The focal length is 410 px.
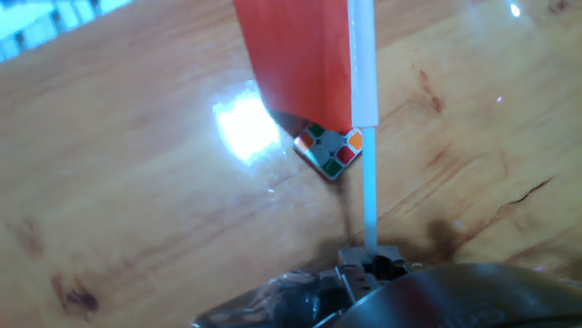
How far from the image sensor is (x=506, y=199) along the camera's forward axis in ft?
1.524

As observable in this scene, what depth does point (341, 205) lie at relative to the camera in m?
0.458

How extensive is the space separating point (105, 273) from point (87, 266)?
0.83 inches

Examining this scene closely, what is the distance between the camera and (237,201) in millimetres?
454

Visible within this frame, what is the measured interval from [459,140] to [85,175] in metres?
0.414

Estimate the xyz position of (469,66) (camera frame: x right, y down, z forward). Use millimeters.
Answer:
(195, -113, 466)

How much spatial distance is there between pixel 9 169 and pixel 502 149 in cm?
54.3

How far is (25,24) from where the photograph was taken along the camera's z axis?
1.470 ft

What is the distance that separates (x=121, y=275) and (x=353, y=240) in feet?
0.840

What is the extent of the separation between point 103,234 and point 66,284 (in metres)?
0.066

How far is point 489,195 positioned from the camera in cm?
46.4

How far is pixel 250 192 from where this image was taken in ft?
1.493

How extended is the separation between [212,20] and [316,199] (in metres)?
0.228

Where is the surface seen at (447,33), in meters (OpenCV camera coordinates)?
(0.170, -0.150, 0.466)

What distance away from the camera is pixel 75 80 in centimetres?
45.0

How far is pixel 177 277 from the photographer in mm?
451

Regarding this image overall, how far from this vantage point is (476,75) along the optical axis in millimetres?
466

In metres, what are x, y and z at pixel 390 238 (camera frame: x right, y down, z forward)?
(0.104, 0.080, 0.459)
